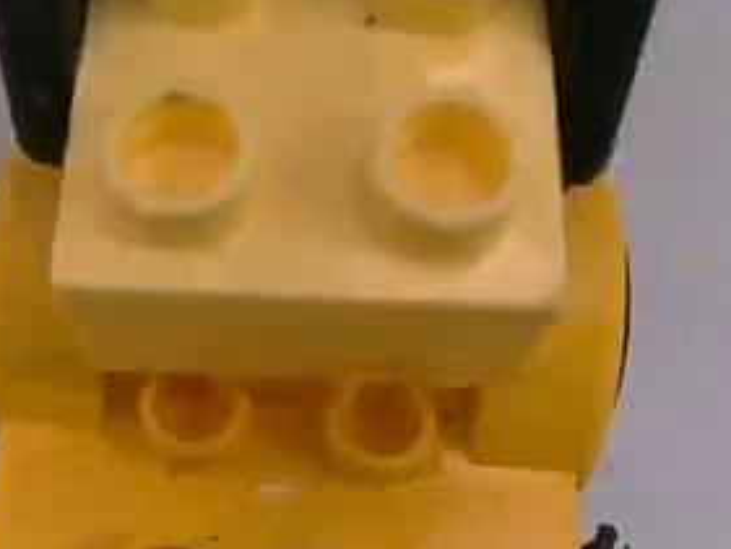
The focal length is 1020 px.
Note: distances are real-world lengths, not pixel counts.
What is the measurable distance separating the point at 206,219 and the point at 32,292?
24 mm

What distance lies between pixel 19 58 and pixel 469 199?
1.29 inches

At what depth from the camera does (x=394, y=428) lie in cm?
8.6

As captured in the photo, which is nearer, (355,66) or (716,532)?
(355,66)

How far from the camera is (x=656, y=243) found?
0.13m

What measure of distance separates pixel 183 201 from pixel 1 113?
7.8 centimetres

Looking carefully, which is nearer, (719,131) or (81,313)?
(81,313)

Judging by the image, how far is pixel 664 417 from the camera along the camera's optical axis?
12.1 centimetres

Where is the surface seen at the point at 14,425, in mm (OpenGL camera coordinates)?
(-30, -13, -84)

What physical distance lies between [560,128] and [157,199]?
0.101 feet

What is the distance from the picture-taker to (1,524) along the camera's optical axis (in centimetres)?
8.0

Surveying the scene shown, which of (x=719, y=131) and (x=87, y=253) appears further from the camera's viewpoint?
(x=719, y=131)

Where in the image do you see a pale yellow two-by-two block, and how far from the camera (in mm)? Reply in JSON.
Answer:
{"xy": [310, 115], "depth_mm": 69}

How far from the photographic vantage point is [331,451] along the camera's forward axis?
8.3 centimetres

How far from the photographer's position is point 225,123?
2.59 inches

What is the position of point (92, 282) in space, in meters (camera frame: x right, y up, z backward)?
(-0.018, 0.000, -0.064)

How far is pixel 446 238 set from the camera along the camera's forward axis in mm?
65

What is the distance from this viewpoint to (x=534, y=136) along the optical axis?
7.0cm
